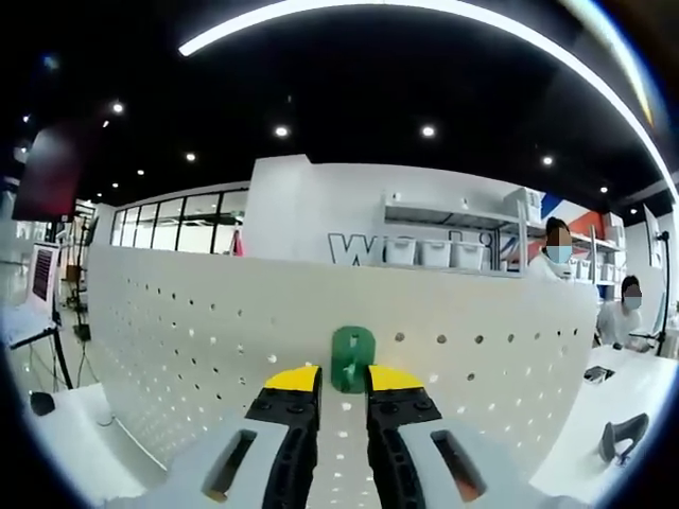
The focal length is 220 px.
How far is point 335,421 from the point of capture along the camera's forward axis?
0.124m

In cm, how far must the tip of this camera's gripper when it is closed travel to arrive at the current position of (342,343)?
1.4

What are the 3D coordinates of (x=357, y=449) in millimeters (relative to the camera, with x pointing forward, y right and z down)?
(119, 10, 134)

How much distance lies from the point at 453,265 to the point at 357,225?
3.915 feet

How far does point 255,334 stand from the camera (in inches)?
5.36

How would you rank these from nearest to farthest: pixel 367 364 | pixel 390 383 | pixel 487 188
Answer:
pixel 390 383 < pixel 367 364 < pixel 487 188

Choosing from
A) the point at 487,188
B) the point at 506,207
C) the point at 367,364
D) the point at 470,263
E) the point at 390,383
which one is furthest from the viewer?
the point at 487,188

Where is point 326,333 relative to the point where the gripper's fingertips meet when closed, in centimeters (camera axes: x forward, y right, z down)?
(0.1, -2.1, -1.3)

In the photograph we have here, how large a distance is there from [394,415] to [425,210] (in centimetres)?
217.6

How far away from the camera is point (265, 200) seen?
101.05 inches

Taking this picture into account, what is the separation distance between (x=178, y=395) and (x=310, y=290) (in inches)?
7.19

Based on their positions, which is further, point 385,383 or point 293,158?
point 293,158

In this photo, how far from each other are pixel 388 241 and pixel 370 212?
70.2 cm

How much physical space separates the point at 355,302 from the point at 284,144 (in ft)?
10.256

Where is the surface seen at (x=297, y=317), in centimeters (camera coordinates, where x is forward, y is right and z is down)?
(13.2, -2.8, 3.4)

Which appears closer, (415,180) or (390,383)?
(390,383)

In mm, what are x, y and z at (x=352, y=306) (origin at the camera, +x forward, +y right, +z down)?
(128, 6, 26)

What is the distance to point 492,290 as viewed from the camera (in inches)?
4.53

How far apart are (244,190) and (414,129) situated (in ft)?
9.109

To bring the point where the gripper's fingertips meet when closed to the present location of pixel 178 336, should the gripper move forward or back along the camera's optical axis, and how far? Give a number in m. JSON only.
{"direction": "forward", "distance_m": 0.021}

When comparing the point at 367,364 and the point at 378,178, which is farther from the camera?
the point at 378,178

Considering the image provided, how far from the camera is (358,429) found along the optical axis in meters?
0.121

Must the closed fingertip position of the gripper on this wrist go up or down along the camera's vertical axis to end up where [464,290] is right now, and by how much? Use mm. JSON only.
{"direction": "up", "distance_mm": 39}

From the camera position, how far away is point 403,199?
2.558m

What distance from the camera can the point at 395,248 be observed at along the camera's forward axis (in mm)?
2002

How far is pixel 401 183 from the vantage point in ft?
8.475

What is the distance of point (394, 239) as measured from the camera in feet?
6.665
